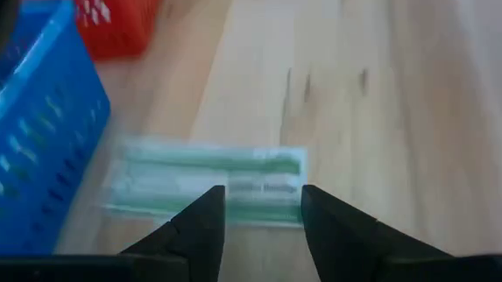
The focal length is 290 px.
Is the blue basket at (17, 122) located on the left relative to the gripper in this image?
yes
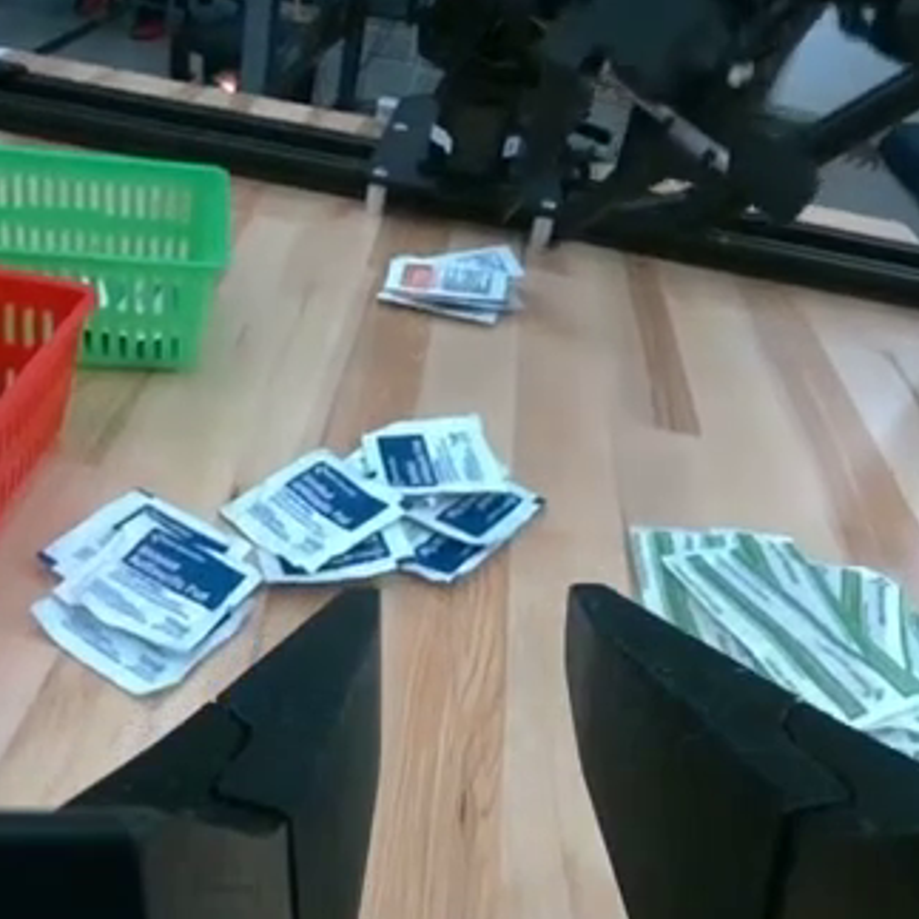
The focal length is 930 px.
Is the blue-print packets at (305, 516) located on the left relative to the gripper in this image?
yes
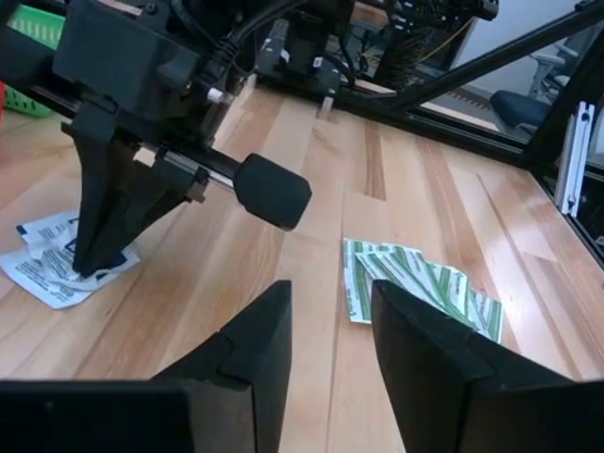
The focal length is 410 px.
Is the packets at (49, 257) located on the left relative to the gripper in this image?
yes
